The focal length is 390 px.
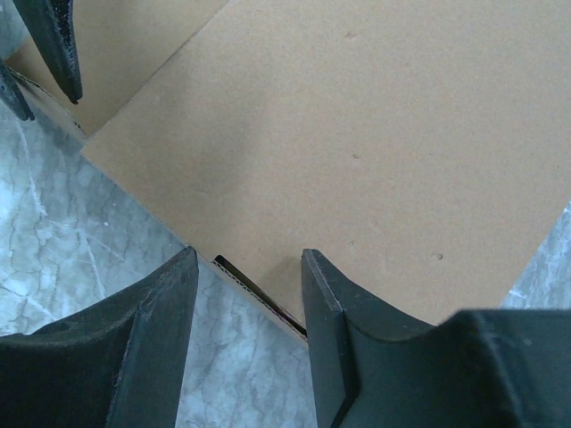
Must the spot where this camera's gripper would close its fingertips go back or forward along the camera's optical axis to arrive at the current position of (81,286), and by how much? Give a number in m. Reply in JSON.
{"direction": "forward", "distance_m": 0.034}

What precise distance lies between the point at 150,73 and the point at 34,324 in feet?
0.44

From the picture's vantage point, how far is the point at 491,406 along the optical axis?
34 millimetres

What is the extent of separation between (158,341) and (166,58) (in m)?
0.15

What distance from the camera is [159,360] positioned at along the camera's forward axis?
95 millimetres

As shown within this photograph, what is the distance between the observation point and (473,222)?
17.6cm

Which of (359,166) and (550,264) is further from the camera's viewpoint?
(550,264)

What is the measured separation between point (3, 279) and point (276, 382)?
14.9cm

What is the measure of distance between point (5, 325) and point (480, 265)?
22.0 centimetres

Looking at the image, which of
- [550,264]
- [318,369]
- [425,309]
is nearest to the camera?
[318,369]

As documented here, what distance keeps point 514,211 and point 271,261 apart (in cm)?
11.8

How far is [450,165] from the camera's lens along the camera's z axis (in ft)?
0.56

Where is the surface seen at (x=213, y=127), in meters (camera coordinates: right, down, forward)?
(-0.027, -0.032, 0.141)

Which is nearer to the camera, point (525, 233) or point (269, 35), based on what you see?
point (269, 35)

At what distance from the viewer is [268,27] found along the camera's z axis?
0.479ft

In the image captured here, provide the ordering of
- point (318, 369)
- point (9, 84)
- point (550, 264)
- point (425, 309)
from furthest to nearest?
point (550, 264) > point (425, 309) > point (9, 84) > point (318, 369)

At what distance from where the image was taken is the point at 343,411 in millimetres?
77

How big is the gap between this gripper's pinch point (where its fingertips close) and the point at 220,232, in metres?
0.02

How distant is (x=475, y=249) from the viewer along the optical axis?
17.7 cm

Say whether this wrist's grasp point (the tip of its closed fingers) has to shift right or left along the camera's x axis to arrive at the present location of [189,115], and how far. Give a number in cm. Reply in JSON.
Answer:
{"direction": "left", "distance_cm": 2.1}

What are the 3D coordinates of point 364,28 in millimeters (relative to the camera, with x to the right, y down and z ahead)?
(32, -76, 159)

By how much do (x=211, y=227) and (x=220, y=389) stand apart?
0.11 m

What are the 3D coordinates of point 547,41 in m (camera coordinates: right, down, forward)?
(0.124, -0.082, 0.188)

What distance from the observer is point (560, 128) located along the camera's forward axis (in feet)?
0.63

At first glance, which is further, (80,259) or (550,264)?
(550,264)

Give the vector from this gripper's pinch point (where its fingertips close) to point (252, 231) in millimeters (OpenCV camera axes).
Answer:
(1, -11, -3)

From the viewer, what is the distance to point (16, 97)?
13.3 cm
